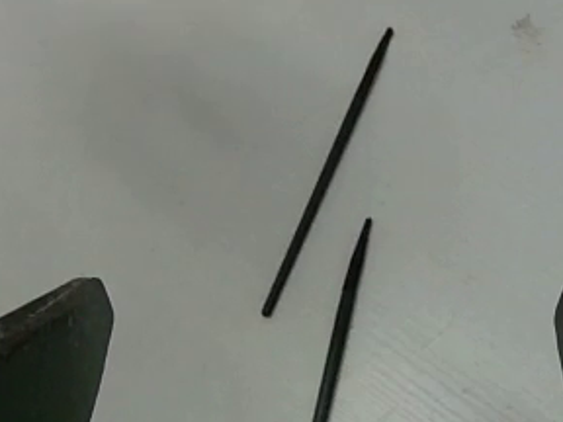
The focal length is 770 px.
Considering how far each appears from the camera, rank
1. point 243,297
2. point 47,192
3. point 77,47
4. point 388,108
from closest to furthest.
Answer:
1. point 243,297
2. point 388,108
3. point 47,192
4. point 77,47

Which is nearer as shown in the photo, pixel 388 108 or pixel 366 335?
pixel 366 335

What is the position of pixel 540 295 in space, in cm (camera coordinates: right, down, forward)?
(10.4, 3.4, 30.4)

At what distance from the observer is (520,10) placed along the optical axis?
0.374 meters

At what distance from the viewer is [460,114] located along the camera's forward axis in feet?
1.165

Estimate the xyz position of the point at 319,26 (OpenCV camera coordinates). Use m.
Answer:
(0.020, -0.098, 0.406)

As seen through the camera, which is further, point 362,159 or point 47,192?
point 47,192

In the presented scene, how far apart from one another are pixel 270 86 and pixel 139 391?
0.163 metres

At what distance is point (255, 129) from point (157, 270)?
8.4 cm

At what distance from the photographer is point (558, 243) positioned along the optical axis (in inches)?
12.28

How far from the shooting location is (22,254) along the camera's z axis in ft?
1.272

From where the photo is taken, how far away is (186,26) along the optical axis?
0.434 meters

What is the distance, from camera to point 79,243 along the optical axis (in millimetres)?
381

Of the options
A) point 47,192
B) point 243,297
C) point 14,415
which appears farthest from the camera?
point 47,192

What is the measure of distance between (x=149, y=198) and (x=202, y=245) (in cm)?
4.2

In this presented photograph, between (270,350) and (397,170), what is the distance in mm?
99

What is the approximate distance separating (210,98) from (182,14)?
0.221ft

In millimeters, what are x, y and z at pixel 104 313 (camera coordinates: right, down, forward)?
(-34, 20, 154)

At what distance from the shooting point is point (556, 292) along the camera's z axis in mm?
303

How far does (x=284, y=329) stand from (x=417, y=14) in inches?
6.99

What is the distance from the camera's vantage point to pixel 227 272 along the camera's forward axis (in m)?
0.350

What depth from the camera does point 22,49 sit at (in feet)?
1.517

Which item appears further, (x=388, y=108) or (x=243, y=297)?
(x=388, y=108)
